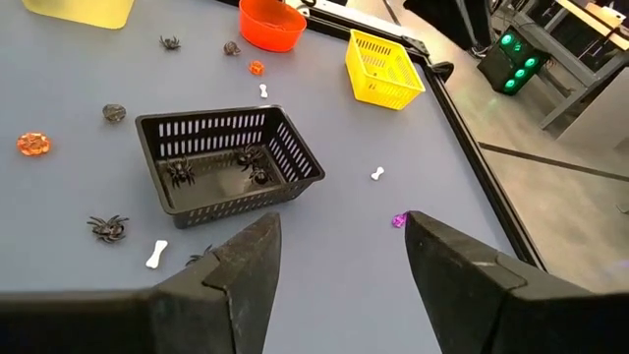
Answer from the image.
axial distance tip to the bone at column 160, row 244 (centimeters) ... 14.3
finger-to-black basket at column 206, row 136 gap (centimeters) ... 27.0
alignment offset from the gripper's centerline to the bone at column 160, row 244 (centimeters; positive means left and down) ... 14.1, 9.7
the spider at column 108, row 230 horizontal side vs hand ... left
